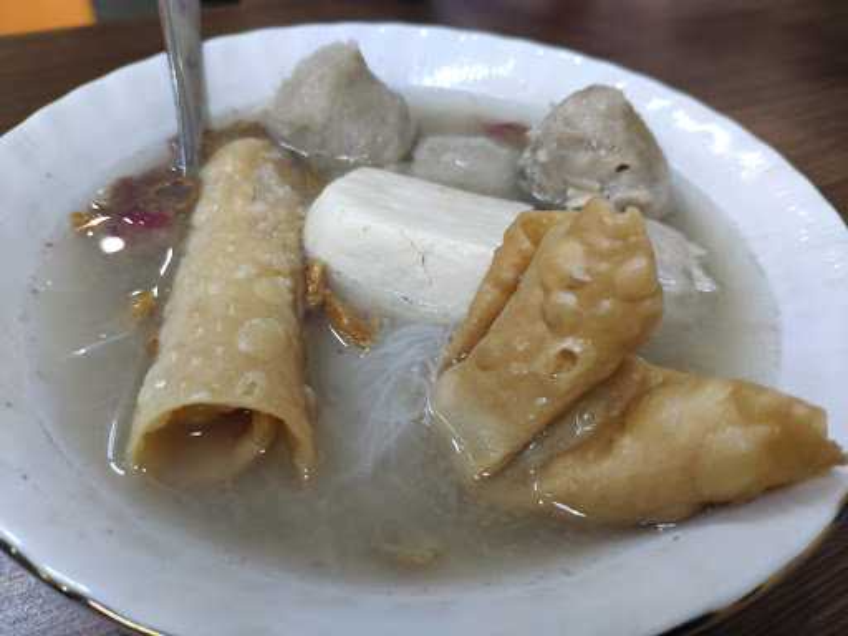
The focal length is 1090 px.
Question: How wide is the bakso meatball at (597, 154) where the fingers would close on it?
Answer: 38 mm

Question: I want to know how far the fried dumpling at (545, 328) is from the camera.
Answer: 212 mm

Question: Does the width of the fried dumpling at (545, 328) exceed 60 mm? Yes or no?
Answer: no

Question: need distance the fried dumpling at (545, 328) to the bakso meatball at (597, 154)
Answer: 93 mm

